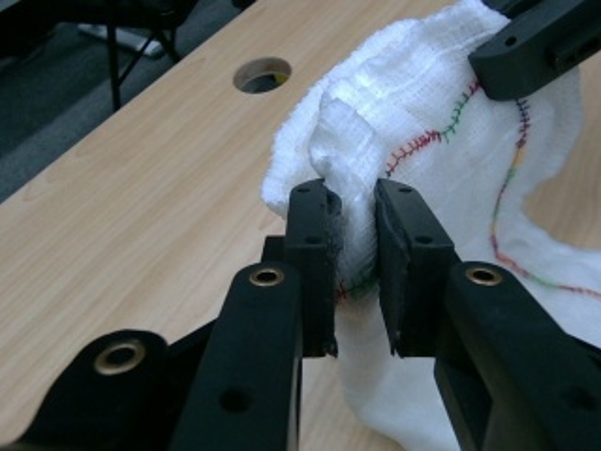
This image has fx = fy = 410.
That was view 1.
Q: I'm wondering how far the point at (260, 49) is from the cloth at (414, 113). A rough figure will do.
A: ~0.28 m.
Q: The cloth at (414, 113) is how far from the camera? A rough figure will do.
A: ~0.12 m.
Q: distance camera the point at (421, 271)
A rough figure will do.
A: ~0.07 m.
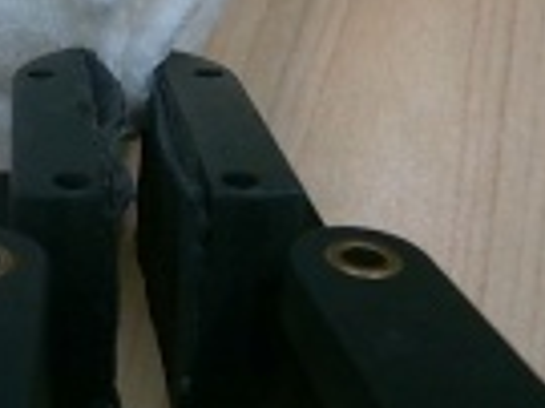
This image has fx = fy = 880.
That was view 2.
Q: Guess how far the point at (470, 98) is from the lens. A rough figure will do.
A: ~0.13 m.
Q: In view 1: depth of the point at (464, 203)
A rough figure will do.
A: ~0.15 m.
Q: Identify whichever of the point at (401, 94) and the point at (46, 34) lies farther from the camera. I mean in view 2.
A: The point at (401, 94).
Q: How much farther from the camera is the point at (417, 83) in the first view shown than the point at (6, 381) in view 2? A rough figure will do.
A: 0.06 m.
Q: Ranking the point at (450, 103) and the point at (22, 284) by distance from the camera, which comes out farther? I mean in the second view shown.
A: The point at (450, 103).
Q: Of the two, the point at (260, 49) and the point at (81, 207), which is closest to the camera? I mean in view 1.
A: The point at (81, 207).
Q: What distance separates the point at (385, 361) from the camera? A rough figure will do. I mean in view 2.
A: ~0.07 m.
